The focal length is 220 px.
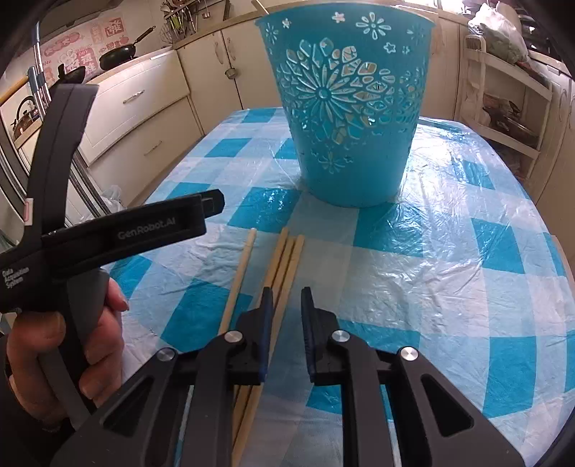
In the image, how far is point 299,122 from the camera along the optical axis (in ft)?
0.464

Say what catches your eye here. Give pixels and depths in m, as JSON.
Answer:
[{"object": "basket", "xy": [348, 118], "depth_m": 0.118}]

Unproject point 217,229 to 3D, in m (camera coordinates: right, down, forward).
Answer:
(-0.062, -0.010, 0.191)

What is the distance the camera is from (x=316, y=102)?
0.117 m

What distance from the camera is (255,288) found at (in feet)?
0.484

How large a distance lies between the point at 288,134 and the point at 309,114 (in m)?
0.177

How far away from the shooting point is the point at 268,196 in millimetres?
209

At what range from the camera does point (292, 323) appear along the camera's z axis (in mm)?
128

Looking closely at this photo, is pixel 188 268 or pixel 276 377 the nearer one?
pixel 276 377

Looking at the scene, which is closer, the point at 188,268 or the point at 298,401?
the point at 298,401

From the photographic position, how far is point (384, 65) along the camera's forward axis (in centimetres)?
8.4

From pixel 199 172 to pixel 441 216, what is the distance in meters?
0.279

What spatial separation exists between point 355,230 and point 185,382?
0.149 meters

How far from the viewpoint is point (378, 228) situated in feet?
0.537

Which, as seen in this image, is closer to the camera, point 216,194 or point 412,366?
point 412,366

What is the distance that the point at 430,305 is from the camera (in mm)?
116

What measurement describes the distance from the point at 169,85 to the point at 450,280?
1.419 metres

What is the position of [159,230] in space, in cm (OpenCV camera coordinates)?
(-5.7, -0.5, 8.6)
